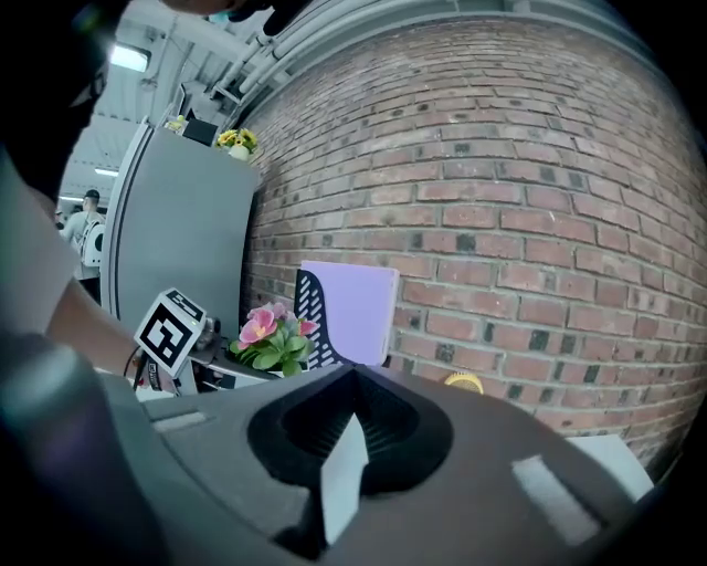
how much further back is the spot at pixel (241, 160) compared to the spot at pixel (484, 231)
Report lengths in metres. Estimated 0.271 m.
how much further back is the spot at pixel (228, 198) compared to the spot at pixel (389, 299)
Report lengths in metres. Estimated 0.238 m.
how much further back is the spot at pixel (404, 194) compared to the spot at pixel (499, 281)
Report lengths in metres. Estimated 0.103 m.
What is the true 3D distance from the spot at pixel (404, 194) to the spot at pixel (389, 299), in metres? 0.261 m or so.
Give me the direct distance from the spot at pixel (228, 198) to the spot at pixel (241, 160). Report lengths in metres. 0.187 m or so.
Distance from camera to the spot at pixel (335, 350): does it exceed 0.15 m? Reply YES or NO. YES.
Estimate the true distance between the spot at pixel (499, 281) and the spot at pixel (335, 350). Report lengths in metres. Estimated: 0.378 m.
